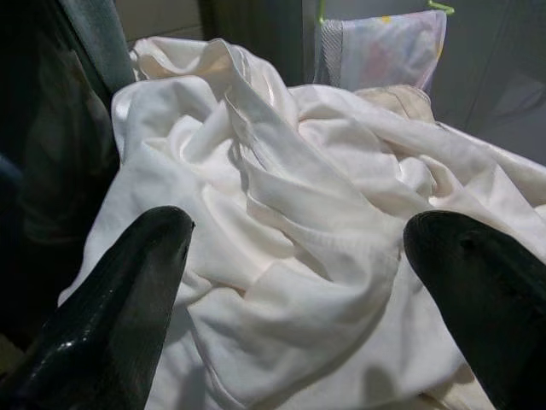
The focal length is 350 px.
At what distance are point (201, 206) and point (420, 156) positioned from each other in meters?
0.146

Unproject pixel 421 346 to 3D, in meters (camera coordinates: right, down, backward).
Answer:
(0.070, 0.069, -0.162)

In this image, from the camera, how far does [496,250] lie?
72 mm

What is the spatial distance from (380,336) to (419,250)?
7.3cm

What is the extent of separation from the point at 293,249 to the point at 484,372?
9.0 centimetres

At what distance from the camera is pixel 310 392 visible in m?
0.151

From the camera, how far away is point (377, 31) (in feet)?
1.424

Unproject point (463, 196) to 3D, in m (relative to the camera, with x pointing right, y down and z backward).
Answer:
(0.123, -0.003, -0.221)

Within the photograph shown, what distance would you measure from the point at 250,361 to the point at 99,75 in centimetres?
21.5

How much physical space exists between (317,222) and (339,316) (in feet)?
0.134

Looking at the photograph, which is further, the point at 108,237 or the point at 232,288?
the point at 108,237

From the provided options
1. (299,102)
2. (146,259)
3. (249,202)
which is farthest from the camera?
(299,102)

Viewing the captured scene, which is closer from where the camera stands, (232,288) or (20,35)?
(232,288)

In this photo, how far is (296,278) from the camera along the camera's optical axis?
145 mm

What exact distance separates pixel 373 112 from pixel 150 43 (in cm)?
18.5

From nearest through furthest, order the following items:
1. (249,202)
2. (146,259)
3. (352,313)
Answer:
(146,259)
(352,313)
(249,202)

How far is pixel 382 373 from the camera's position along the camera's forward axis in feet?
0.504

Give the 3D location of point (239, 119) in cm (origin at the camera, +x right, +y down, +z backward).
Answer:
(-2.0, -4.8, -20.1)

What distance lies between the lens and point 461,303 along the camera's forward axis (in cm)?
8.2

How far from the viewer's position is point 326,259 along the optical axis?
0.479ft

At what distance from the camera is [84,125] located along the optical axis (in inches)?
9.23

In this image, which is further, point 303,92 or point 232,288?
point 303,92

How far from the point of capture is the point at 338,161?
0.182m
